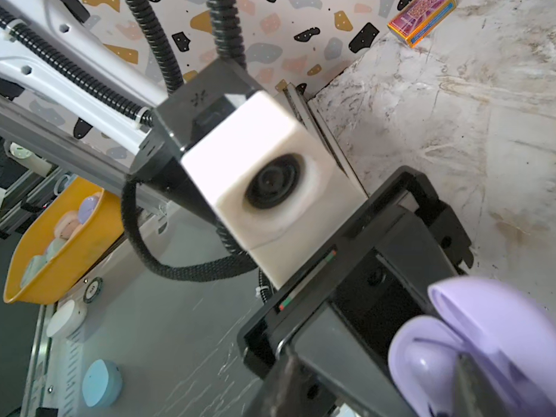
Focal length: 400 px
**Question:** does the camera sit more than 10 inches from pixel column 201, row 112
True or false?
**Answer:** false

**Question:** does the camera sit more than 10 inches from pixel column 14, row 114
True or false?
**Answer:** true

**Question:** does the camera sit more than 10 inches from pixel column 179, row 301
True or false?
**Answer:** true

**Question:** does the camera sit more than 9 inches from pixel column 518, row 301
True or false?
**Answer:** false

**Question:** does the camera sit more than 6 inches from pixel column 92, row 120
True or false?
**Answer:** true

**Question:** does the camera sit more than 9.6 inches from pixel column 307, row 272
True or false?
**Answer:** false

